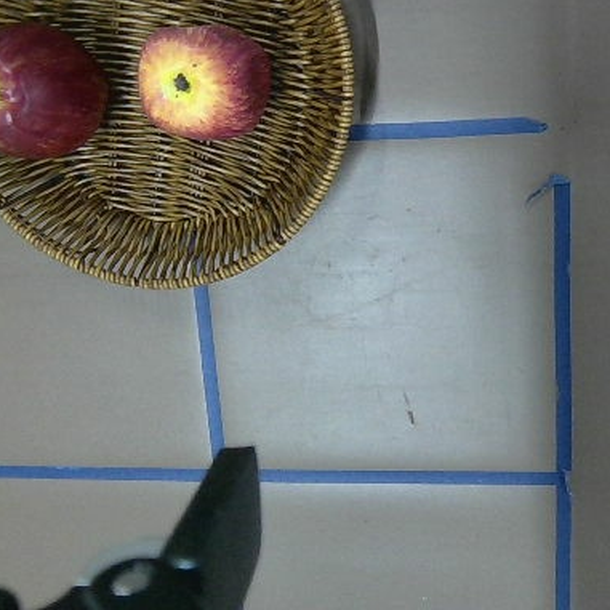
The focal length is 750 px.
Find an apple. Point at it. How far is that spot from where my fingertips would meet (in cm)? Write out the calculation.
Where the fingertips would meet: pixel (472, 406), depth ≈ 15.9 cm
Apple: pixel (204, 74), depth ≈ 39.5 cm
Ahead = object depth − fingertip depth = 39.5 − 15.9 = 23.6 cm
Right of the fingertips ≈ -12.5 cm
Down from the fingertips ≈ -11.8 cm
Total distance = √(ahead² + right² + down²) = √(23.6² + (-12.5)² + (-11.8)²) = 29.2 cm
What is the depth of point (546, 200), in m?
0.464
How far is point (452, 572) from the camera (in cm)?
53.0
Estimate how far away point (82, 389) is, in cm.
52.5
